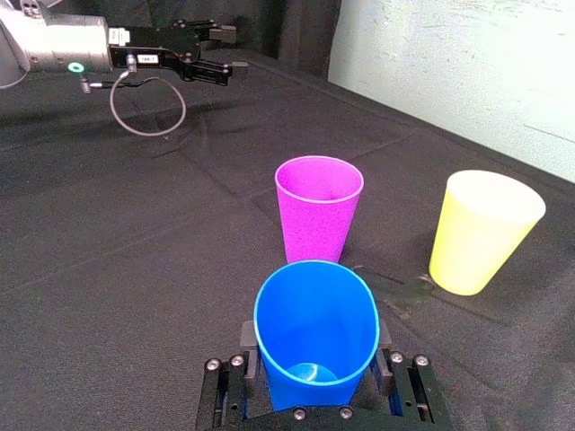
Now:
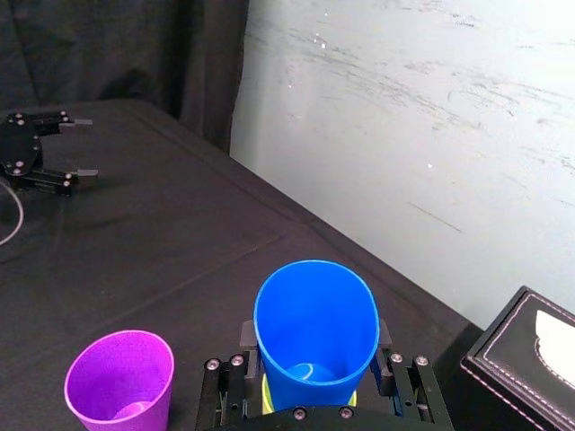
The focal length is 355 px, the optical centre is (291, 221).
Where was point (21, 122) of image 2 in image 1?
[183, 25]
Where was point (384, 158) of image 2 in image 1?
[495, 80]
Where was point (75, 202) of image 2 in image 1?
[213, 116]
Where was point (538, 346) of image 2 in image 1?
out of view
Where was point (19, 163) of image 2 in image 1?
[188, 54]
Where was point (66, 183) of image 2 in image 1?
[225, 71]
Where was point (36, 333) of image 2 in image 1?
[209, 195]
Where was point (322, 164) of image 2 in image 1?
[421, 100]
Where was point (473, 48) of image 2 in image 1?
out of view
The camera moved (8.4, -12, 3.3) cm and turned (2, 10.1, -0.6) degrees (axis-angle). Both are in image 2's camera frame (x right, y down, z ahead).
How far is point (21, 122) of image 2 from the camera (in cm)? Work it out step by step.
Same point in image 1: (183, 25)
Lens distortion: small
Without the rotation = (183, 25) rotated by (-2, -10.1, 0.6) degrees = (115, 26)
Disparity in y = 26 - 122 = -96 px
Pixels from centre = 26 - 221 = -195 px
Depth = (focal length * move down - pixels from centre * move ahead) / disparity = (355 * (-12) - (-195) * 3.3) / (-96) = (-4260 - (-643.5)) / (-96) = -3616.5 / (-96) = 37.7 cm
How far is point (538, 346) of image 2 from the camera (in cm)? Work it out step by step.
Same point in image 1: out of view, so can't triangulate
Estimated depth ≈ 27.3 cm
